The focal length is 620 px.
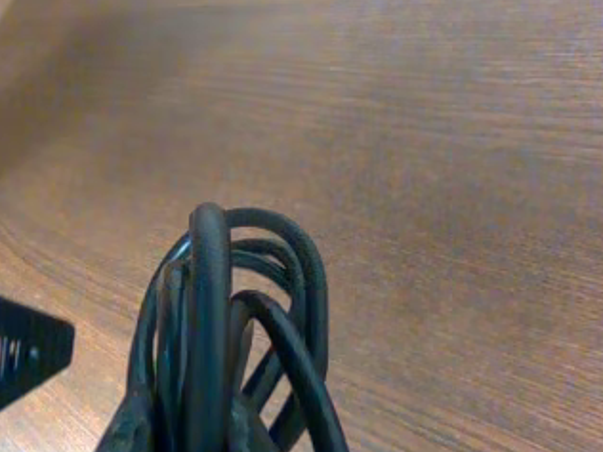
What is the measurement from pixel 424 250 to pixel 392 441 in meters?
0.092

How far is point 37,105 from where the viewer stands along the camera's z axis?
619 mm

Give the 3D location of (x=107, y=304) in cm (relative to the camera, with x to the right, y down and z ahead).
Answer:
(-13.6, 5.5, 42.1)

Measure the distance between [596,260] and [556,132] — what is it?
0.223ft

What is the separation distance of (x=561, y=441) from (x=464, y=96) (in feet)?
0.587

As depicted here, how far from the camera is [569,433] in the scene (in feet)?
0.838

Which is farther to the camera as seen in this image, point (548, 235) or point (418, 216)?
point (418, 216)

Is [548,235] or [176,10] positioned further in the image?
[176,10]

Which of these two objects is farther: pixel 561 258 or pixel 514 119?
pixel 514 119

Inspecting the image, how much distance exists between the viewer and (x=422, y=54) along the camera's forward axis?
377mm

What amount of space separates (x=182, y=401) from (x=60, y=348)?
0.118 metres

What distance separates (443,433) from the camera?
0.908 feet

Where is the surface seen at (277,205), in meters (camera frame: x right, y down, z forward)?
(-0.016, -0.013, 0.383)

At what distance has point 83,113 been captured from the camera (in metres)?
0.561

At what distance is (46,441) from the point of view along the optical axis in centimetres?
39.2

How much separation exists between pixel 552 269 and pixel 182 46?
359 millimetres

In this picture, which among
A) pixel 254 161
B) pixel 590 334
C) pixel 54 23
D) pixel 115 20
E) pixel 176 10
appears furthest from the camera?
pixel 54 23

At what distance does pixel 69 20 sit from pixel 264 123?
15.08 inches

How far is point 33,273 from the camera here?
486 millimetres

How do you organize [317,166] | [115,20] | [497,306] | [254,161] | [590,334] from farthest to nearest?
[115,20], [254,161], [317,166], [497,306], [590,334]

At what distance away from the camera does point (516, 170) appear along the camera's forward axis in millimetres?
315

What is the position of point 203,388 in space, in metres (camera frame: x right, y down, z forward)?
(-0.013, 0.021, 0.082)

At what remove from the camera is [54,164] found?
54.5cm
